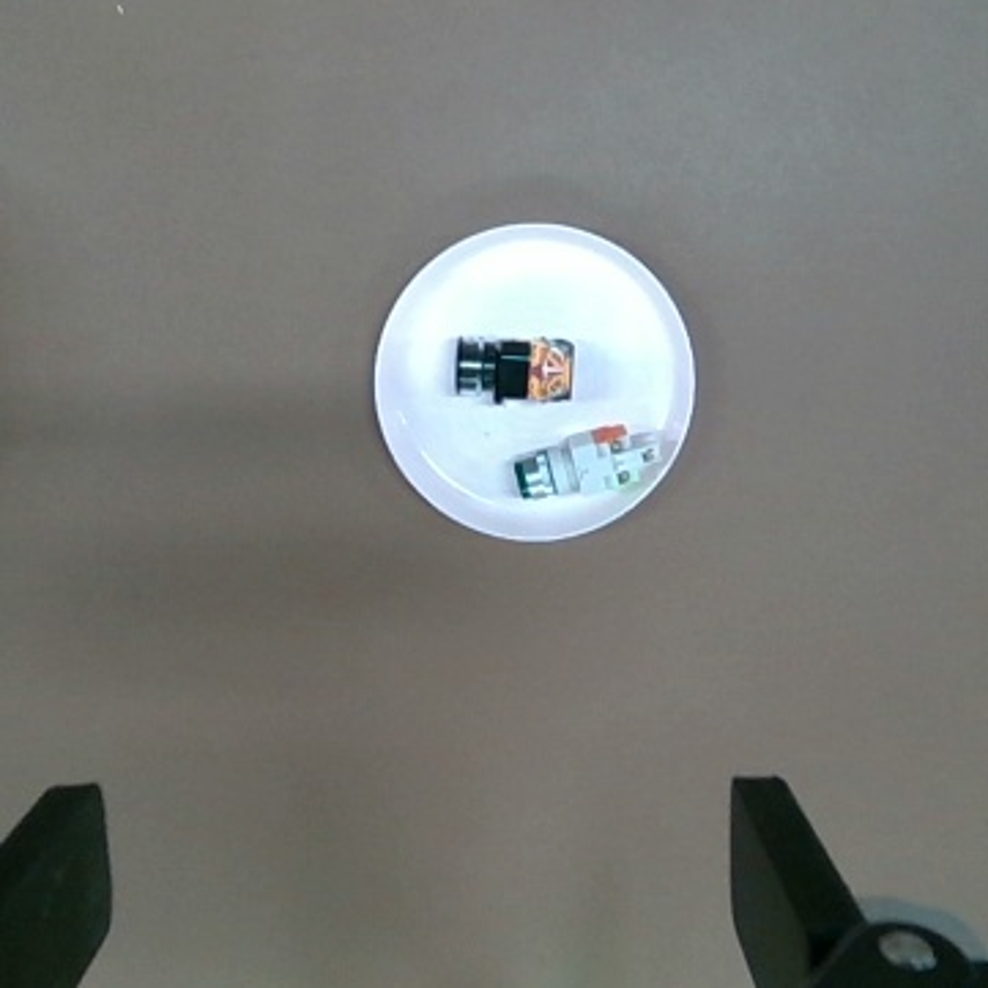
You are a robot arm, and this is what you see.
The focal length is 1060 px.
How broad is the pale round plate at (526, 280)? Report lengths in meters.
0.18 m.
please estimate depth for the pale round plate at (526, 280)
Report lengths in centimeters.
62 cm.
